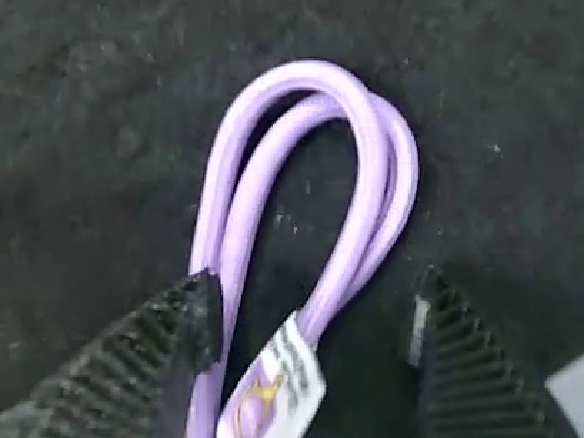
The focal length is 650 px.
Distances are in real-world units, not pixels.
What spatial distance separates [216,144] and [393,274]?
4.8 centimetres

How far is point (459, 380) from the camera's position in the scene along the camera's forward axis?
10.0 cm

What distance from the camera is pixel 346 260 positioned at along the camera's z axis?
0.136 metres

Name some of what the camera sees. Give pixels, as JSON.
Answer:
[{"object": "small white tag", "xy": [270, 400]}]

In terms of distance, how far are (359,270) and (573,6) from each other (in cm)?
6.7

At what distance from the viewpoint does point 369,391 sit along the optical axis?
14.8 cm

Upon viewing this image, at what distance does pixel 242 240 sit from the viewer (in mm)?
138

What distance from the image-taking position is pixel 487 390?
0.321 ft

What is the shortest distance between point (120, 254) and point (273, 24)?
0.202ft

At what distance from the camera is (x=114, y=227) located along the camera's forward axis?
0.146 meters

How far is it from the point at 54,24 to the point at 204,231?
5.6 cm

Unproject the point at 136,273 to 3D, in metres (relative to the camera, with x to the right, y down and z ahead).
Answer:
(-0.036, 0.012, 0.148)

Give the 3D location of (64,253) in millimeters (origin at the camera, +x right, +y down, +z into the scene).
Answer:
(-52, 8, 148)

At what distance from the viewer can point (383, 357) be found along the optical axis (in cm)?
14.6

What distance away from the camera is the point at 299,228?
14.2 cm
